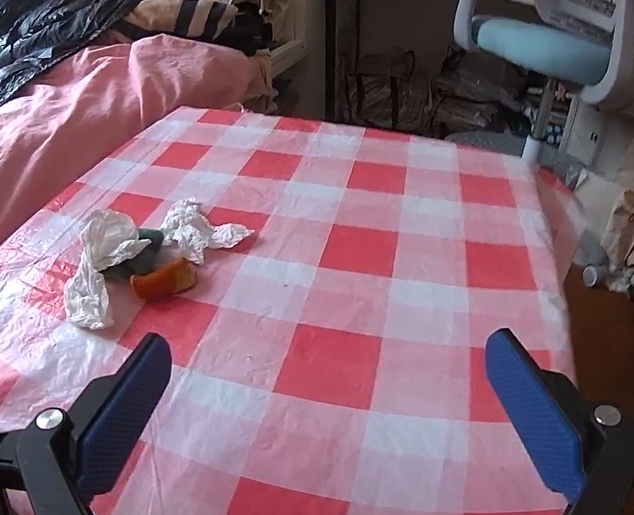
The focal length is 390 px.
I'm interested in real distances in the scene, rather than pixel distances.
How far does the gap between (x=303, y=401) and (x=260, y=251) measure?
0.135 meters

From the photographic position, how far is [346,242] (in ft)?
1.034

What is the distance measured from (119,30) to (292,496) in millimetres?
833

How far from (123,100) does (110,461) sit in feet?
1.846

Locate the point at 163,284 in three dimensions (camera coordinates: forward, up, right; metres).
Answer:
(0.266, -0.020, -0.111)

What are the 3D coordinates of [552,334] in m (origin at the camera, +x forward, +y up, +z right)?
(0.231, -0.056, 0.162)

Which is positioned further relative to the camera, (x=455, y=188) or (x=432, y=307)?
(x=455, y=188)

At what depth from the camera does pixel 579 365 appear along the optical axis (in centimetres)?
67.4

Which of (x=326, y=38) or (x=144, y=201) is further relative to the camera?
(x=326, y=38)

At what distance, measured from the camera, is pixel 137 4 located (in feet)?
2.079

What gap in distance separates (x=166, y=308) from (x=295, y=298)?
0.305 ft

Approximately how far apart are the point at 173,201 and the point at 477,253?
0.284 metres

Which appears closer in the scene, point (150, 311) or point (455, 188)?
point (150, 311)

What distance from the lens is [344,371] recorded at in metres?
0.227

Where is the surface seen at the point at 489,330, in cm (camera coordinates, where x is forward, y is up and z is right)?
(24.2, -5.1, 11.6)

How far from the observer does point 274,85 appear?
101.7 cm

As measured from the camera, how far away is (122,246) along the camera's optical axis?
0.263 meters

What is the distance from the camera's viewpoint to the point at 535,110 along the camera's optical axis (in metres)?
1.184

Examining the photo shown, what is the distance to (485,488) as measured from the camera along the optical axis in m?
0.163

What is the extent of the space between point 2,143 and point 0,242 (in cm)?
15.6

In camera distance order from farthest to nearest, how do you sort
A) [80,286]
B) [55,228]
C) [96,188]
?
[96,188] → [55,228] → [80,286]

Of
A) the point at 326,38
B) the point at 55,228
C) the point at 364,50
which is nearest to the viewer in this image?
the point at 55,228

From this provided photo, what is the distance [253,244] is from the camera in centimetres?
31.5
